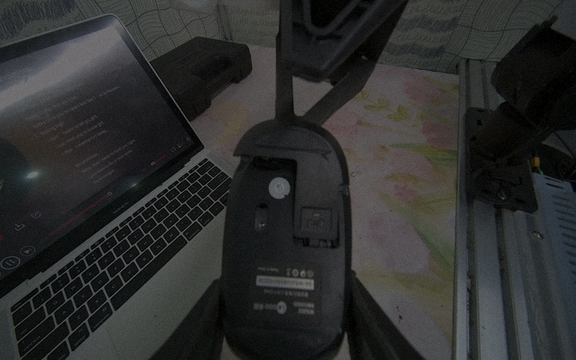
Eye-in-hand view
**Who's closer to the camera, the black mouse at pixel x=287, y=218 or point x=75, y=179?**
the black mouse at pixel x=287, y=218

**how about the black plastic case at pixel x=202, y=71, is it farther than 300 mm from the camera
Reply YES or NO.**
YES

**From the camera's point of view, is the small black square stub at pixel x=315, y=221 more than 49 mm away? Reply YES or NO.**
YES

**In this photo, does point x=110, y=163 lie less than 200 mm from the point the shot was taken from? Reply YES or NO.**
NO

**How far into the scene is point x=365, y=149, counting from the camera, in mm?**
around 345 mm

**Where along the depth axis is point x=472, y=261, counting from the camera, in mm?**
around 233 mm

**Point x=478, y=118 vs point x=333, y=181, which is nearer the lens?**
point x=333, y=181

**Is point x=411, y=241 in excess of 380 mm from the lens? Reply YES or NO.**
NO

